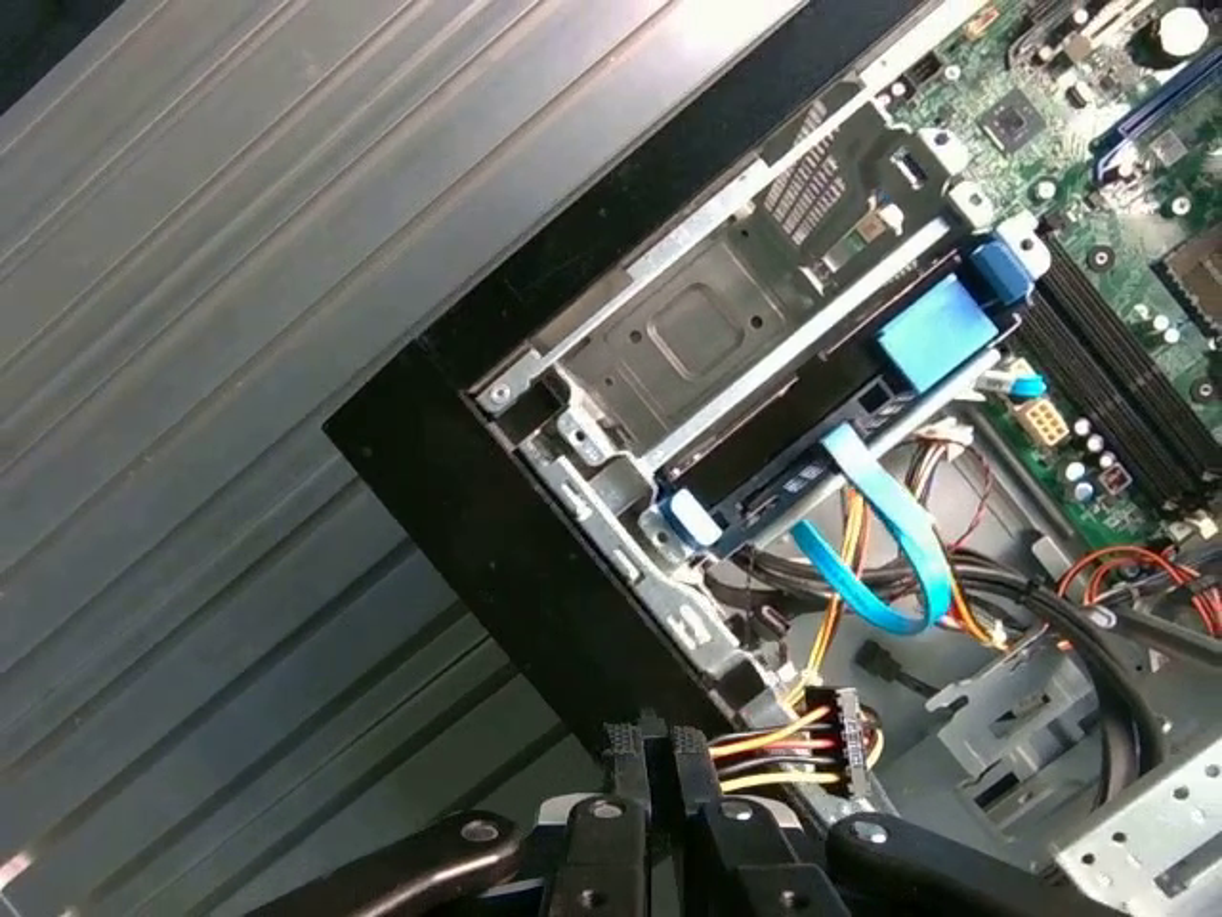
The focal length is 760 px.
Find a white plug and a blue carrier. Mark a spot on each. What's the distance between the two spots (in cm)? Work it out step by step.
White plug: pixel (844, 734), depth ≈ 17.5 cm
Blue carrier: pixel (940, 331), depth ≈ 20.2 cm
Gap across the image ≈ 10.4 cm
Depth gap = 20.2 - 17.5 = 2.7 cm
Straight-line distance = sqrt(gap across the image^2 + depth gap^2) = sqrt(10.4^2 + 2.7^2) = 10.7 cm
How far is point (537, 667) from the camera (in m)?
0.20
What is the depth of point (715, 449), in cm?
21.3
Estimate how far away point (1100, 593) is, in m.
0.34
